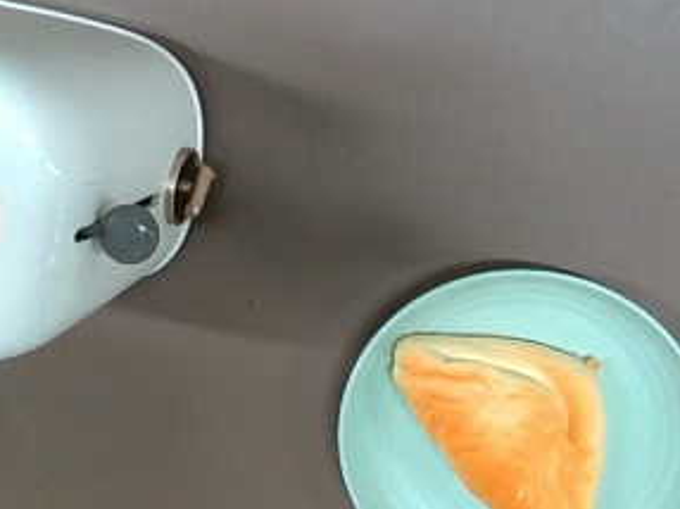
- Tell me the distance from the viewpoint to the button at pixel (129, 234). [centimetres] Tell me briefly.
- From where the picture was taken, the button at pixel (129, 234) is about 36.2 cm away.
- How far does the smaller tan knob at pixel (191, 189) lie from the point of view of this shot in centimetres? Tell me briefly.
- The smaller tan knob at pixel (191, 189) sits 45.9 cm from the camera.
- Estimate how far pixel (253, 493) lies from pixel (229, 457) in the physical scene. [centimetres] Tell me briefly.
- In the real scene, pixel (229, 457) and pixel (253, 493) are separated by 2.6 cm, point to point.
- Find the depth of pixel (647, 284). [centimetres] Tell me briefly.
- The range from the camera to pixel (647, 284) is 47.4 cm.
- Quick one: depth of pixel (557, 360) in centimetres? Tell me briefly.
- Pixel (557, 360) sits 47.3 cm from the camera.
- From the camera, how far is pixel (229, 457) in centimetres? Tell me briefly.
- The estimated depth of pixel (229, 457) from the camera is 54.8 cm.
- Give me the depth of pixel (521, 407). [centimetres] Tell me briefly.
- Seen from the camera, pixel (521, 407) lies at a depth of 45.9 cm.
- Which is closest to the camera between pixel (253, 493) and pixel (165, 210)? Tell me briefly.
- Comparing how far pixel (253, 493) and pixel (165, 210) are from the camera, the nearer is pixel (165, 210).
